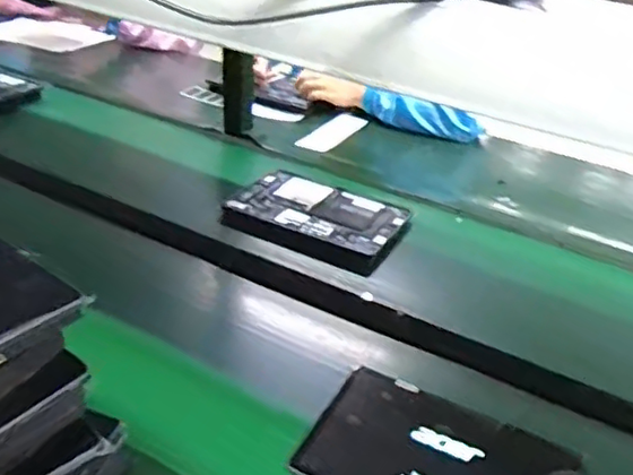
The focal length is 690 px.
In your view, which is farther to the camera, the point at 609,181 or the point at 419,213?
the point at 609,181

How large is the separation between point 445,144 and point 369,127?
0.185m

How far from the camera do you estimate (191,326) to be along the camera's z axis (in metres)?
1.140

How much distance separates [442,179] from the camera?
1495mm

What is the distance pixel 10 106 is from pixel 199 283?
0.693 m

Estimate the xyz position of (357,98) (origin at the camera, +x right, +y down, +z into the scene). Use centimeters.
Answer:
(8.6, -28.7, 143.2)

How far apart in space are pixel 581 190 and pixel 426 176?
0.338m

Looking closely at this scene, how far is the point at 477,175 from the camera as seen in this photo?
150.2cm

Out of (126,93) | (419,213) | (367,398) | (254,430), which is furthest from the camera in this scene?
(126,93)

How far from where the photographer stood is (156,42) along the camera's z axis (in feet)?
5.812

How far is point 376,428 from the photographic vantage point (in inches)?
27.55

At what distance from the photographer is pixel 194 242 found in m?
1.085

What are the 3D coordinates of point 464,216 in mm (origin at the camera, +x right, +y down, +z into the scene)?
(242, -34, 1128)

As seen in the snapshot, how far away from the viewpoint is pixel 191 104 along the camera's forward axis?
1767mm

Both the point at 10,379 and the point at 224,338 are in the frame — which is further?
the point at 224,338

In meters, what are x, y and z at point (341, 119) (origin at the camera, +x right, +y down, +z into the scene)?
(0.054, -0.248, 1.452)

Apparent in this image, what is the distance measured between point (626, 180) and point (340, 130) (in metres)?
0.623

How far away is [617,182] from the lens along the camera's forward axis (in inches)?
57.78

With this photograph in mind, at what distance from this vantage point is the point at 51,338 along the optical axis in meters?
0.528

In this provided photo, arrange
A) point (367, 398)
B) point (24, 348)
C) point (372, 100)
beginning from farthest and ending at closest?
point (372, 100)
point (367, 398)
point (24, 348)

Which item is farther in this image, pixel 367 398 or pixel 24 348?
pixel 367 398

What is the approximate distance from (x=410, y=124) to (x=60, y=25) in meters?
1.005

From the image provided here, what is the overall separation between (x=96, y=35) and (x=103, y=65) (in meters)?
0.087
